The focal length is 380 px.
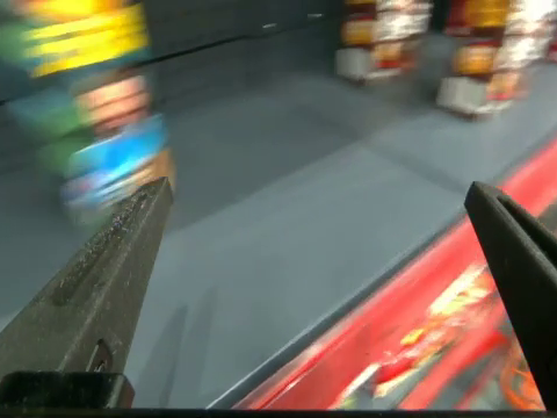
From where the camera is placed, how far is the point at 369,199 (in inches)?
10.90

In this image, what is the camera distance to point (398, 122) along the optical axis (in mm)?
366

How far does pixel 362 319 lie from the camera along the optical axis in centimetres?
20.6

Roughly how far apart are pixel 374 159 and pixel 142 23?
0.824 feet

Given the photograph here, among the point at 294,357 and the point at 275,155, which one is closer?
the point at 294,357

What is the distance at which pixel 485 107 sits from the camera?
0.365m

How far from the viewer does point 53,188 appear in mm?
285

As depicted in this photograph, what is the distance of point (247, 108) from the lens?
1.304ft

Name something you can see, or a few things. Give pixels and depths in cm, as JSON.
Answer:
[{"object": "bare shelf board", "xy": [301, 199], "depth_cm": 27.7}]

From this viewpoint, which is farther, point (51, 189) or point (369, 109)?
point (369, 109)

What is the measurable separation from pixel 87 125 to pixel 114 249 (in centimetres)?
16.5

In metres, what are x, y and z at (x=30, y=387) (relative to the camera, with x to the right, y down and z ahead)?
(-0.040, 0.029, 0.061)

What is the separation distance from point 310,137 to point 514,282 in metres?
0.268

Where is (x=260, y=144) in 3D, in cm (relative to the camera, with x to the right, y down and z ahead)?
(-1.6, -5.7, 33.8)

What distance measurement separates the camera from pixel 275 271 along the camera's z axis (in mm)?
225

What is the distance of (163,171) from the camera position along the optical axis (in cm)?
27.5

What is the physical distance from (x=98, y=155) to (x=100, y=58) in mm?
58

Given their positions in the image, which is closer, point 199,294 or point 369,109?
point 199,294
